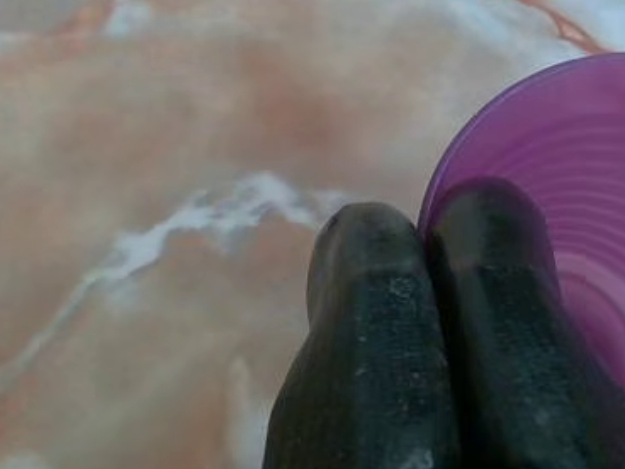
- the spot at (41, 415) vs the spot at (328, 67) farther: the spot at (328, 67)
- true distance the spot at (141, 113) to the spot at (41, 415): 4.0 inches
- the spot at (259, 7) depth (from camera): 10.1 inches
- sensor-to-spot at (505, 29) distance: 9.6 inches
